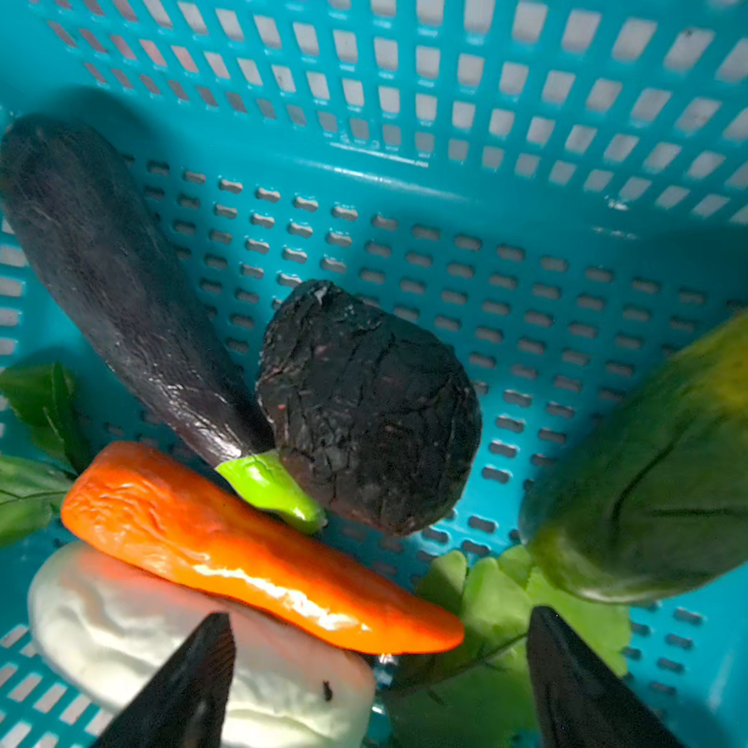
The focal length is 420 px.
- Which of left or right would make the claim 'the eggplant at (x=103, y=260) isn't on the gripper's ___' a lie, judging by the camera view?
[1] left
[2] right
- 1
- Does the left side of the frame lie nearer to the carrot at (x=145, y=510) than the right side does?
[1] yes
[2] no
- 1
